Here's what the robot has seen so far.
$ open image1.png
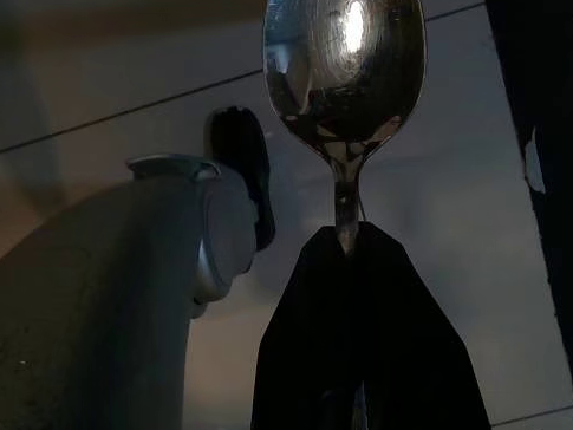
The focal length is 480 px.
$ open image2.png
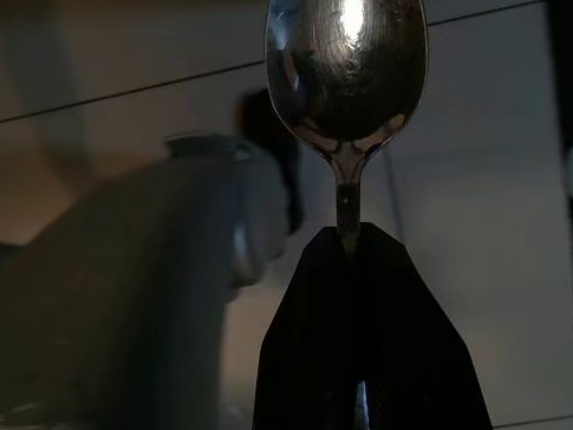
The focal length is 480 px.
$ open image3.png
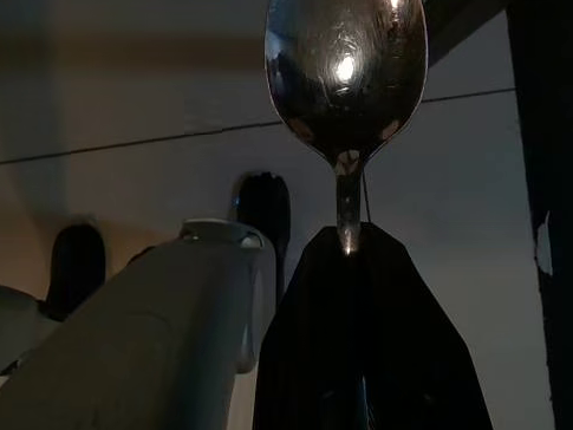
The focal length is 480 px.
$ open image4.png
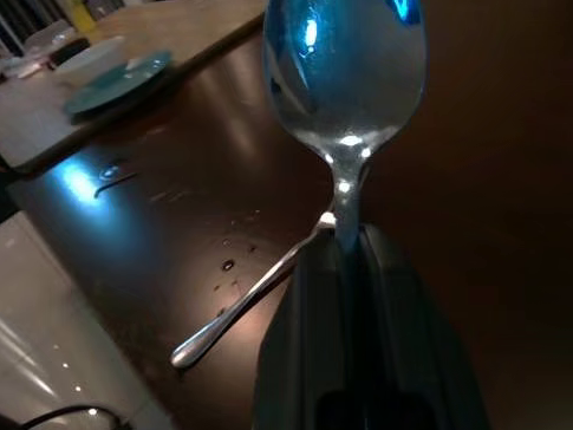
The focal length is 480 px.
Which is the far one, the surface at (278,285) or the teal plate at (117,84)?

The teal plate at (117,84)

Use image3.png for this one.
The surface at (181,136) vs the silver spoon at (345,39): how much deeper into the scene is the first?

541 millimeters

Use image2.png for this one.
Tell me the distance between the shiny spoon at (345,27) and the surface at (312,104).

18 millimeters

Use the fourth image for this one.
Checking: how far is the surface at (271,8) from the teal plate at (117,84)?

786 millimeters

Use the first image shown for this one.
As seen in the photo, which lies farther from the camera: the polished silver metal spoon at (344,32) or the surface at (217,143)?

The surface at (217,143)

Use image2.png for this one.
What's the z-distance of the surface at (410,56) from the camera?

103 millimeters

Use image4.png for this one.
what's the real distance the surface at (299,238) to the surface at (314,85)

255 millimeters

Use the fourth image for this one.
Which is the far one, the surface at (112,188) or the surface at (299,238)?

The surface at (112,188)

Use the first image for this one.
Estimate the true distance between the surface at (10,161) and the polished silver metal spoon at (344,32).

686 millimeters

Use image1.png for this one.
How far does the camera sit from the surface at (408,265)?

88 millimeters

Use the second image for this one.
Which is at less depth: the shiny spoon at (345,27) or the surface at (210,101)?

The shiny spoon at (345,27)

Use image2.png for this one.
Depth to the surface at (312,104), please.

107 millimeters

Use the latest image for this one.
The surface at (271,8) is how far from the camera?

126 millimeters

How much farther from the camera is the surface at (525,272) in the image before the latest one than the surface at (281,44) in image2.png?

523 millimeters

